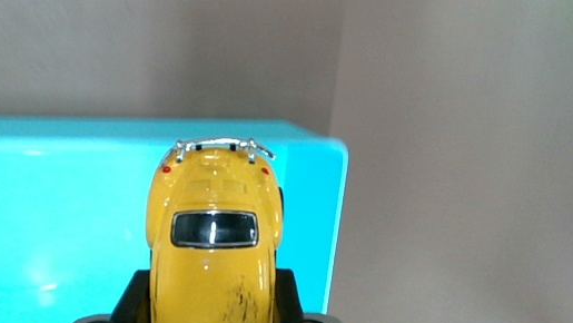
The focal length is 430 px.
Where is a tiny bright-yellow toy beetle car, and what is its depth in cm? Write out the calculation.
Pixel: (215, 207)
Edges: (151, 265), (274, 265)
Apparent span = 274 - 151 = 123 px
True span ≈ 3.7 cm
Distance = focal length · true span / apparent span = 430 · 3.7 / 123 = 12.9 cm
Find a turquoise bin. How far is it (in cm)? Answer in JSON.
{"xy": [11, 216], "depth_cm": 36.5}
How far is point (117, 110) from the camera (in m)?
0.367
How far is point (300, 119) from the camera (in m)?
0.412
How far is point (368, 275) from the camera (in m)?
0.481
